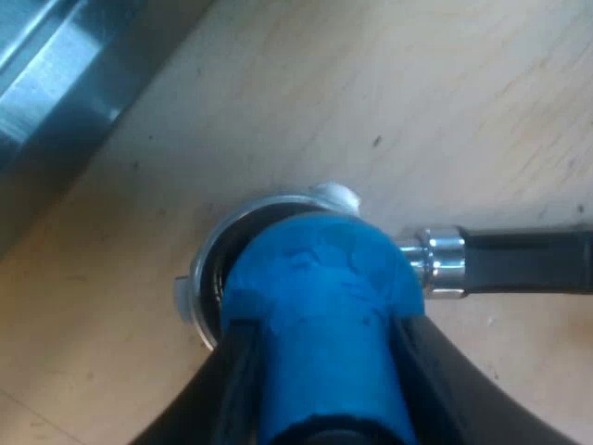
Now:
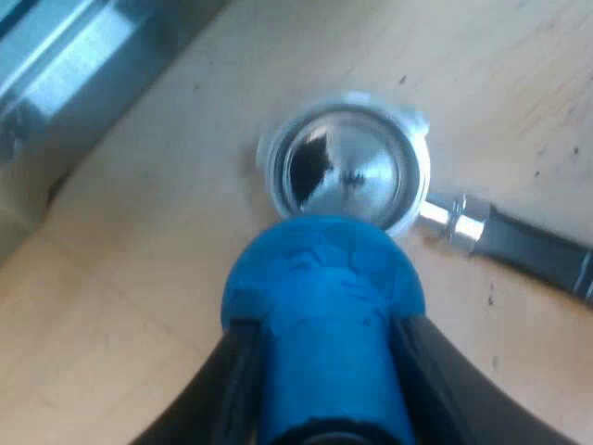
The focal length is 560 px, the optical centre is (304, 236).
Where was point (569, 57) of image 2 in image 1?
[564, 104]
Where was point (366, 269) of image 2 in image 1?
moved
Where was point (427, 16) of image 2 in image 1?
[401, 65]
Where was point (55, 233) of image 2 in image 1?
out of view
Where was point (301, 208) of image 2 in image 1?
hidden
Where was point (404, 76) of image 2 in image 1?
[378, 137]
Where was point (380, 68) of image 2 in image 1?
[350, 128]
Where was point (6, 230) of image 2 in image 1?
out of view
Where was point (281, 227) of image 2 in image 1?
moved
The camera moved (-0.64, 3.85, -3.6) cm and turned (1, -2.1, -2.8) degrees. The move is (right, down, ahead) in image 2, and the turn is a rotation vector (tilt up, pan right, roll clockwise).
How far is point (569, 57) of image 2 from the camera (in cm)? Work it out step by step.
Match in image 1: (564, 104)
Lens distortion: small
With the camera's turn undone = (564, 104) rotated by (-1, 2.1, 2.8) degrees = (594, 125)
Parallax in y = 125 - 57 = 68 px
Pixels from centre = 125 - 236 = -111 px
Depth = (focal length · move down - pixels from centre · move ahead) / parallax = (560 · 3.85 - (-111) · (-3.6)) / 68 = (2156 - 399.6) / 68 = 1756.4 / 68 = 25.8 cm
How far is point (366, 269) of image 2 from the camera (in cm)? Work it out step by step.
Match in image 1: it moved, so can't triangulate
Estimated depth ≈ 12.6 cm
